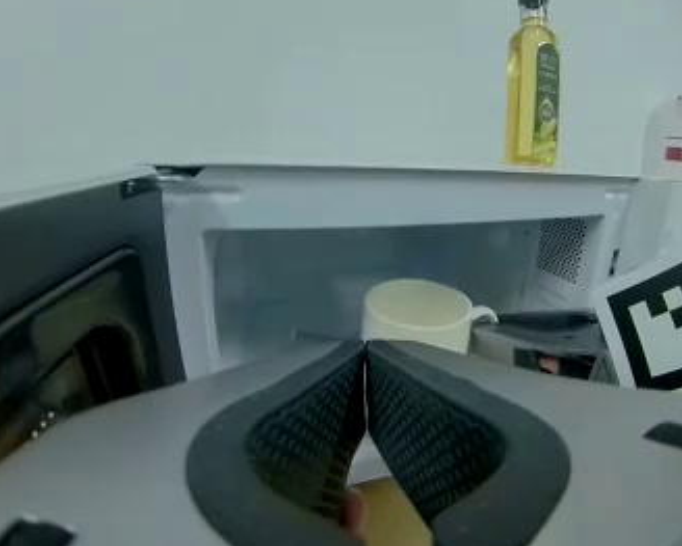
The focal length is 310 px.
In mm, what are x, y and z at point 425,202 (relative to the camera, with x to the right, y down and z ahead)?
(43, -35, 154)

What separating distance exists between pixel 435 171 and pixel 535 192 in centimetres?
7.5

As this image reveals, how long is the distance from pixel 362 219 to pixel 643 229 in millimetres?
239

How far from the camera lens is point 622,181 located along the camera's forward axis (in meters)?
0.188

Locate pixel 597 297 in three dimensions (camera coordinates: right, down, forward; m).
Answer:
(0.128, 0.020, 0.134)

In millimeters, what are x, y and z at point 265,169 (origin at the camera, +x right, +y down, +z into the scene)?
(-34, -45, 130)

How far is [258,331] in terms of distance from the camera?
0.393 metres

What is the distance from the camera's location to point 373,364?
0.350 feet

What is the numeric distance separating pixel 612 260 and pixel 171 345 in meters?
0.315

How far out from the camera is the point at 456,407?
7.4 cm

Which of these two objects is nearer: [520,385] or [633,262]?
[520,385]

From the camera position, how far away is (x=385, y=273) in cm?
48.1

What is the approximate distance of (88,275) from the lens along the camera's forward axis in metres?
0.076

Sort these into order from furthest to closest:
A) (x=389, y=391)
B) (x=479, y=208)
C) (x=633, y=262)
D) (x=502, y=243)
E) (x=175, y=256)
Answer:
(x=502, y=243), (x=633, y=262), (x=479, y=208), (x=175, y=256), (x=389, y=391)

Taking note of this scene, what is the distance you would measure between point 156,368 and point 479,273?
34.7cm

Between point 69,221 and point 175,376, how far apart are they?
0.320 ft

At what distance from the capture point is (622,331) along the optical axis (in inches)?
4.91

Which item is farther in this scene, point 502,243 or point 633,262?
point 502,243

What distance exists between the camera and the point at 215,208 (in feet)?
0.440

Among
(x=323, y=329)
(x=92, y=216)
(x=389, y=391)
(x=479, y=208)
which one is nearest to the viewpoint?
(x=92, y=216)

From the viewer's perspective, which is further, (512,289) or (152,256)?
(512,289)

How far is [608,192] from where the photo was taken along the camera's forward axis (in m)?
0.187

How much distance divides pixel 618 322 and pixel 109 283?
209mm
